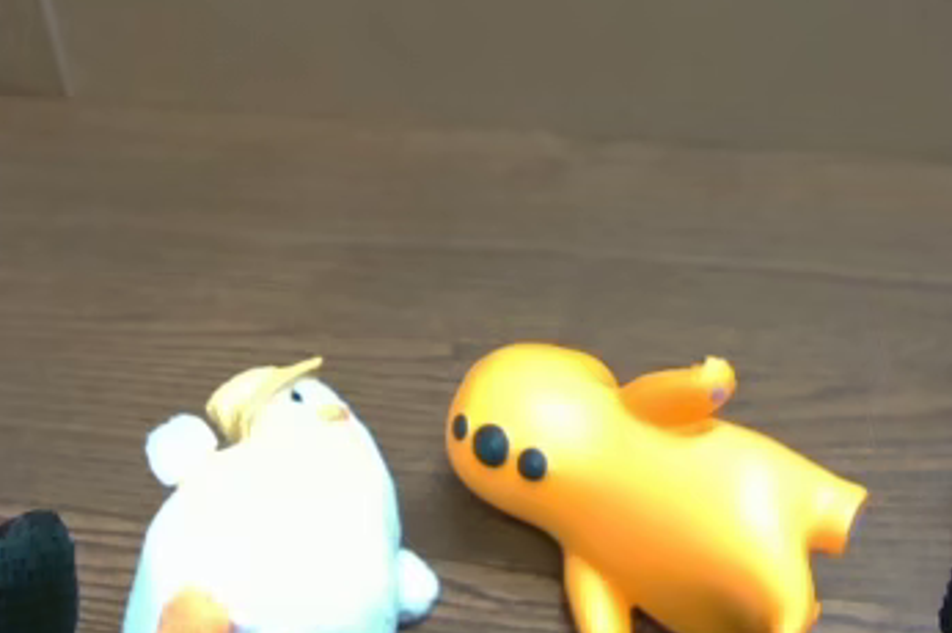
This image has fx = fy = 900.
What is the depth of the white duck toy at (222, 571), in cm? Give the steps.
Real size ≈ 8.2 cm
Edge pixels: (125, 616), (393, 493)
Size in the image = √((393 - 125)² + (616 - 493)²) = 295 px
Distance from the camera = focal length × real size / size in the image = 900 × 8.2 / 295 = 25.0 cm
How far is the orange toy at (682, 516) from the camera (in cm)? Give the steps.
Real size ≈ 11.2 cm
Edge pixels: (486, 500), (850, 530)
Size in the image = √((850 - 486)² + (530 - 500)²) = 365 px
Distance from the camera = focal length × real size / size in the image = 900 × 11.2 / 365 = 27.6 cm
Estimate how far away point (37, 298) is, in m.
0.44
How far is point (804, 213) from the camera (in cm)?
53.0
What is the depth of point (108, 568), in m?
0.30
